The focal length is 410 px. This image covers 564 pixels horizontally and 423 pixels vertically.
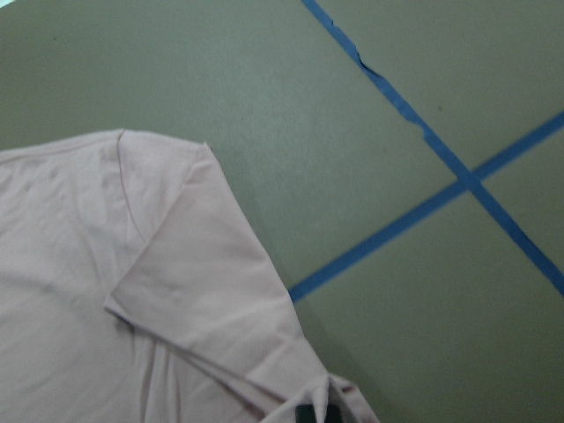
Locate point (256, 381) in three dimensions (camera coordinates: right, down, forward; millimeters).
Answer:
(-16, 106, 253)

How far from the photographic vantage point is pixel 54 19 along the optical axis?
398mm

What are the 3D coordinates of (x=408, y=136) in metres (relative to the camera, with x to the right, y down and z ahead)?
(0.094, -0.056, 0.306)

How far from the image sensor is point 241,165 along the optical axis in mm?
313

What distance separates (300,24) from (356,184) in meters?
0.163

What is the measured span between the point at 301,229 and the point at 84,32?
0.955 feet

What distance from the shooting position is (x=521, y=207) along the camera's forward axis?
0.276m

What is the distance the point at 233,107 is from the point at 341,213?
12.8 centimetres

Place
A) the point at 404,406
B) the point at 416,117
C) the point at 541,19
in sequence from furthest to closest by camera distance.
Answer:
the point at 541,19 > the point at 416,117 > the point at 404,406

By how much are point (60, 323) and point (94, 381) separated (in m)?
0.049

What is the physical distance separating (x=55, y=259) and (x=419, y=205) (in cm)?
26.5

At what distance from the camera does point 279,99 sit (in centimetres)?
33.2

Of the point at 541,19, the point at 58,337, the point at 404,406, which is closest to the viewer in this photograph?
the point at 404,406

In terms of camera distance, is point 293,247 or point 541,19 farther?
point 541,19

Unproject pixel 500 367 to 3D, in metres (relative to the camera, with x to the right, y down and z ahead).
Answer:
(0.129, 0.094, 0.241)

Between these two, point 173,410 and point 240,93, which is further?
point 240,93

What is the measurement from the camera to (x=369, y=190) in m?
0.293

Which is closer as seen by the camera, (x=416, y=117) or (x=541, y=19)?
(x=416, y=117)

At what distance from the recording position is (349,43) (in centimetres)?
34.5

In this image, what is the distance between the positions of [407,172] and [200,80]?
0.620ft

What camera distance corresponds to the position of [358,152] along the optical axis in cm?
30.6

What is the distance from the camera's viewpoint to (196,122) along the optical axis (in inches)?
13.12

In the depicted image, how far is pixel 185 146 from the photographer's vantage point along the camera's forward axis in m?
0.323
